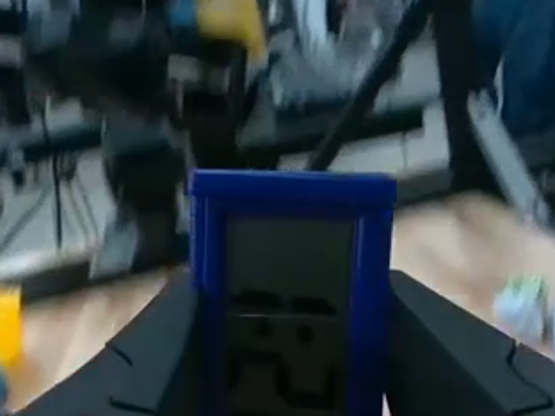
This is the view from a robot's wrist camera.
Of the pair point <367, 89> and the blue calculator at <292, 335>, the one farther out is point <367, 89>.
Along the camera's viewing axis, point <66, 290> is 24.9 inches out.
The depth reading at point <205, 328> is 3.5 inches.
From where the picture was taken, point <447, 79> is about 24.6 inches away.
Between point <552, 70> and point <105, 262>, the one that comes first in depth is point <105, 262>.
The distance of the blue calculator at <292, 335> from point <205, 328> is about 0.6 inches.
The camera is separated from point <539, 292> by 15.8 inches.
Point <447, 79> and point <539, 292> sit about 11.7 inches from each other.
